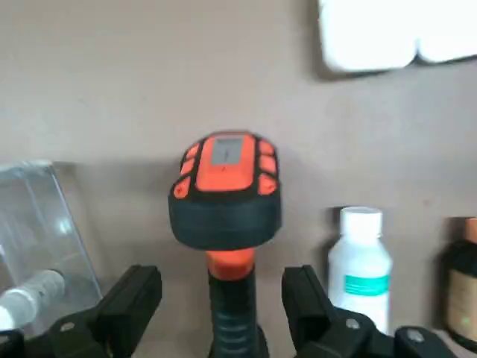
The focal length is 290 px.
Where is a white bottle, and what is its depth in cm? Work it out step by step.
Position in the image: (360, 260)
Edges: (329, 267), (389, 271)
Apparent span = √((389 − 329)² + (271 − 267)²) = 60 px
Real span ≈ 4.3 cm
Distance from the camera = focal length × real span ÷ apparent span = 290 × 4.3 ÷ 60 = 20.8 cm
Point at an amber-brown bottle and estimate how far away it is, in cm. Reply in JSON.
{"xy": [460, 320], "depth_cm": 22.4}
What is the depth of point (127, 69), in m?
0.24
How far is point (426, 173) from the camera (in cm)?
23.8
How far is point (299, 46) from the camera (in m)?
0.23
